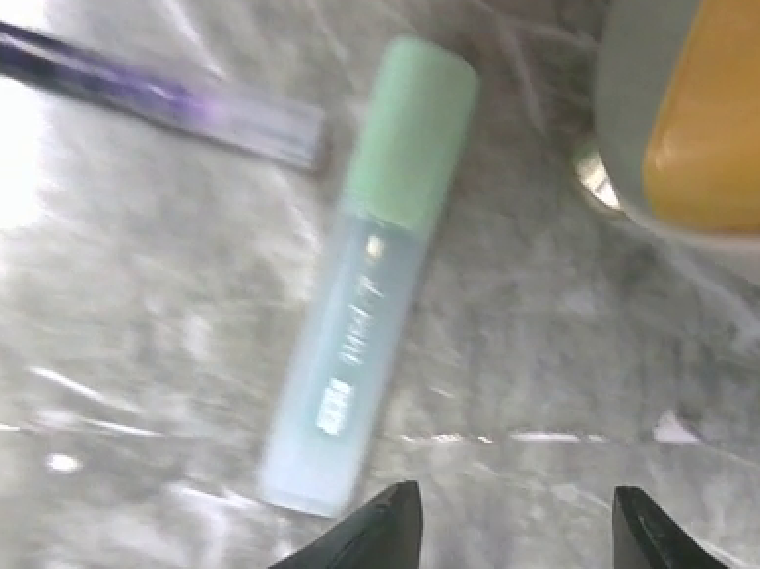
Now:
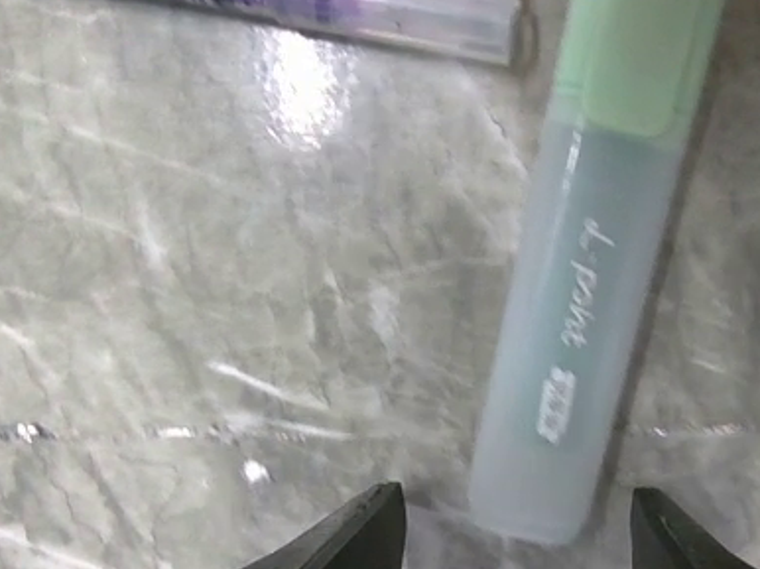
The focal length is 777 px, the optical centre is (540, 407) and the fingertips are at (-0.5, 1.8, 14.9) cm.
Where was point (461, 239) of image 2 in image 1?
[265, 287]
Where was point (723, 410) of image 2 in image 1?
[451, 424]
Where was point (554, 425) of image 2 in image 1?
[332, 421]
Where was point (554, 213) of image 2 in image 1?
[339, 271]
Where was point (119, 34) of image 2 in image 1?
out of view
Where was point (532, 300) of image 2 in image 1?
[321, 330]
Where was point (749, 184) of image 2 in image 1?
[471, 269]
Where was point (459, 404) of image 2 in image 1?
[252, 412]
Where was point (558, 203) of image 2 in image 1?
[343, 265]
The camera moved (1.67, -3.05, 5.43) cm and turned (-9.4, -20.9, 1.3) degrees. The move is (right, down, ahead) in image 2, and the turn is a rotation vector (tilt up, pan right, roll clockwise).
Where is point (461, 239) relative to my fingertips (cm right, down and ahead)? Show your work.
In image 1: (265, 287)
Lens distortion: small
Without the rotation = (265, 287) rotated by (9.4, 20.9, -1.3) degrees = (551, 165)
Disparity in x = 551 − 461 = 90 px
Pixels from centre = 551 − 540 = 11 px
Depth = (focal length × move right − pixels from centre × move ahead) / disparity = (777 × 1.67 − 11 × 5.43) / 90 = (1297.59 − 59.73) / 90 = 1237.86 / 90 = 13.8 cm
Right of the camera = (x − centre x) × depth / focal length = (461 − 540) × 13.8 / 777 = -1.4 cm
Down from the camera = (y − centre y) × depth / focal length = (239 − 407) × 13.8 / 777 = -3.0 cm
From the fingertips = (right, down, depth) − fingertips = (-1.4, -3.0, 13.8) − (-0.5, 1.8, 14.9) = (-0.9, -4.8, -1.1) cm
Between the fingers? no
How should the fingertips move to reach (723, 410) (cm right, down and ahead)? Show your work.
In image 1: (451, 424)
Lens distortion: small
Without the rotation = (451, 424) rotated by (9.4, 20.9, -1.3) degrees = (739, 292)
Disparity in y = 292 − 410 = -118 px
Pixels from centre = 292 − 407 = -115 px
Depth = (focal length × move down − pixels from centre × move ahead) / disparity = (777 × (-3.05) − (-115) × 5.43) / (-118) = (-2369.85 − (-624.45)) / (-118) = -1745.4 / (-118) = 14.8 cm
Right of the camera = (x − centre x) × depth / focal length = (723 − 540) × 14.8 / 777 = 3.5 cm
Down from the camera = (y − centre y) × depth / focal length = (410 − 407) × 14.8 / 777 = 0.1 cm
From the fingertips = (right, down, depth) − fingertips = (3.5, 0.1, 14.8) − (-0.5, 1.8, 14.9) = (4.0, -1.7, -0.1) cm
Between the fingers? maybe
